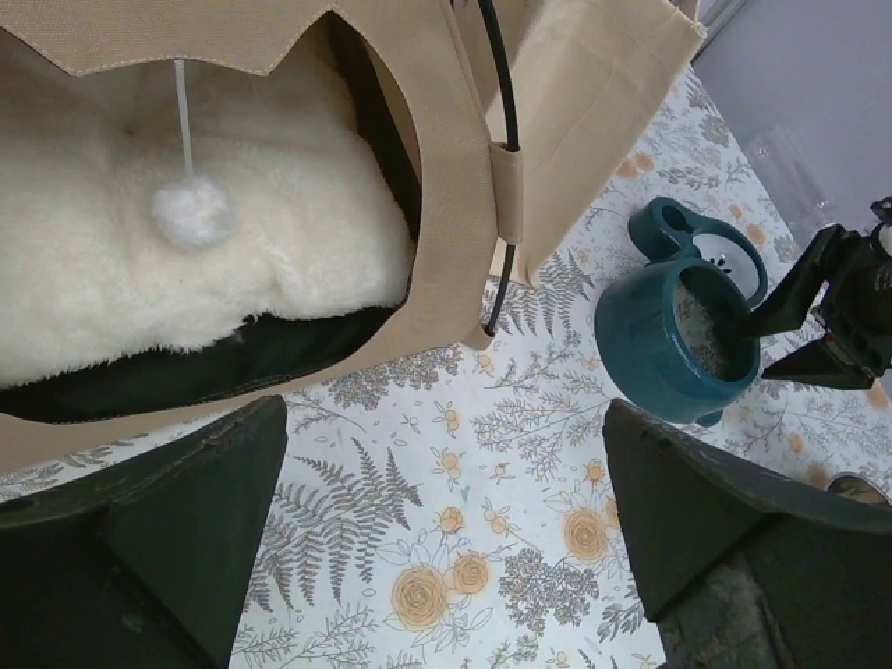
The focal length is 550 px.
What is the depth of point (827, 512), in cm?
7.2
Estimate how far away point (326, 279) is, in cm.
36.0
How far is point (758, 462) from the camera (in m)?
0.537
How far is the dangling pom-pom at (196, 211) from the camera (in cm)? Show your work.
True size ~ 3.7 cm
Edges: (159, 225), (228, 201)
Size in the image = sqrt((228 - 159)**2 + (225 - 201)**2) = 73 px
Depth = focal length * true size / size in the image = 550 * 3.7 / 73 = 27.9 cm
